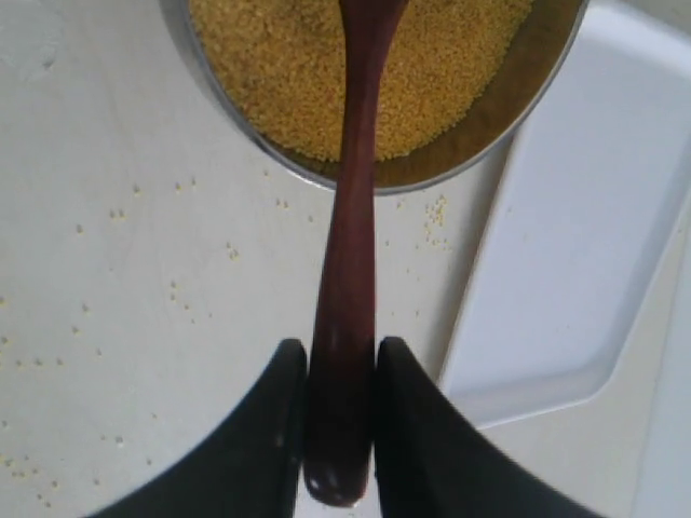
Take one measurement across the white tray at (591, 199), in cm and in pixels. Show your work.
Actual size ≈ 26.1 cm
Opposite edges: (492, 423), (663, 25)
Size in pixels = √((663 - 492)² + (423 - 25)²) = 433 px
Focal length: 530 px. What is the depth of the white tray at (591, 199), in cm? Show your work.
Distance = focal length × actual size / size in pixels = 530 × 26.1 / 433 = 31.9 cm
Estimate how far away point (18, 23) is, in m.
0.155
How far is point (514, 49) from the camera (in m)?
0.193
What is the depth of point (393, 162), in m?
0.183
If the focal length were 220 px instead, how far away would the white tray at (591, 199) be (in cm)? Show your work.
Distance = focal length × actual size / size in pixels = 220 × 26.1 / 433 = 13.3 cm
